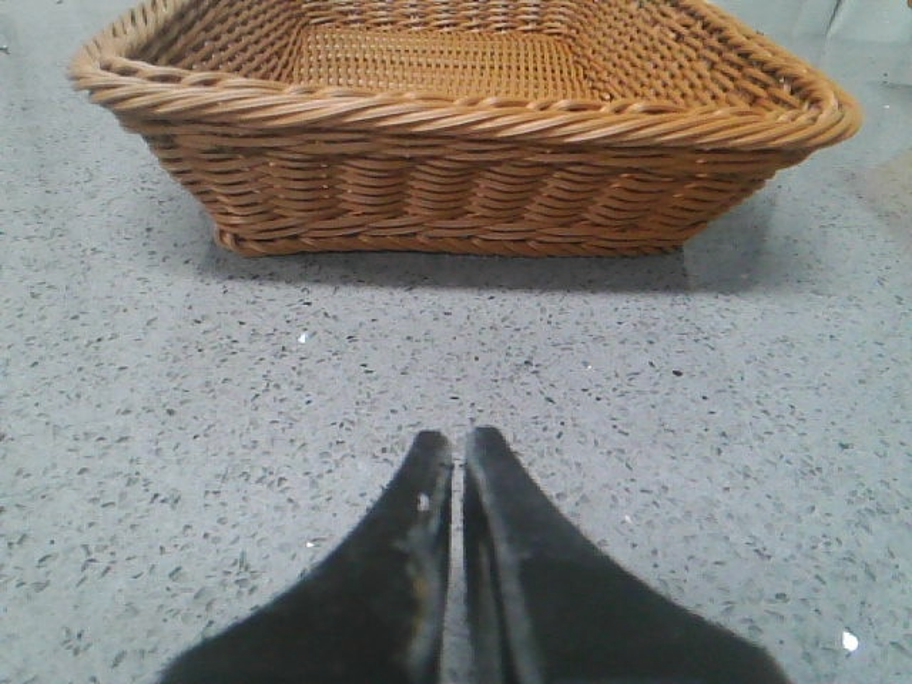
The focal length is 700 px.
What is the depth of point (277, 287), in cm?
23.5
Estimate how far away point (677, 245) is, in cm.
26.8
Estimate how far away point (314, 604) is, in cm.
6.3
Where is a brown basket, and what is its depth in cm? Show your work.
Position in the image: (470, 136)
Endpoints: (126, 128), (858, 128)
Span in the image = 858 - 126 = 732 px
Real span ≈ 21.4 cm
Distance from the camera = focal length × real span / span in the image = 700 × 21.4 / 732 = 20.5 cm
